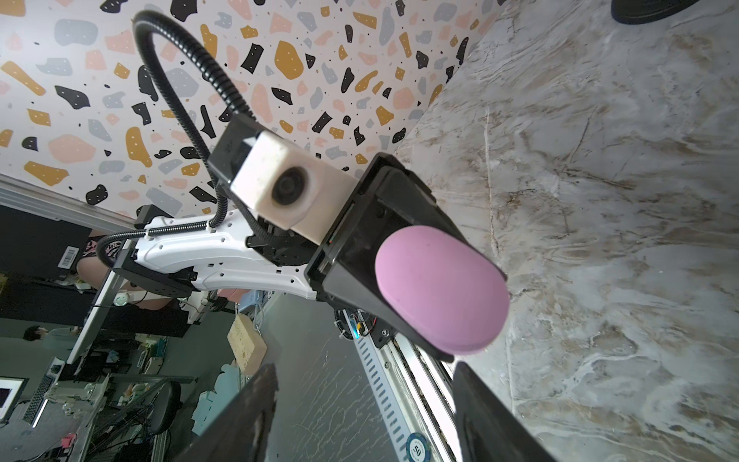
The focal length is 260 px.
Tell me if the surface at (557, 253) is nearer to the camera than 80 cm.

yes

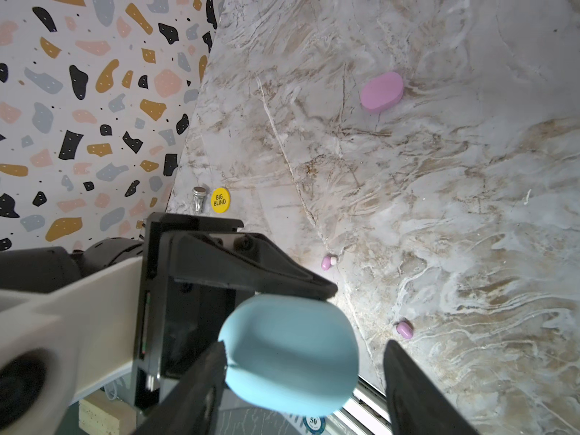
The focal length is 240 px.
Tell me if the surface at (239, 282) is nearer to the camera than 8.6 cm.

no

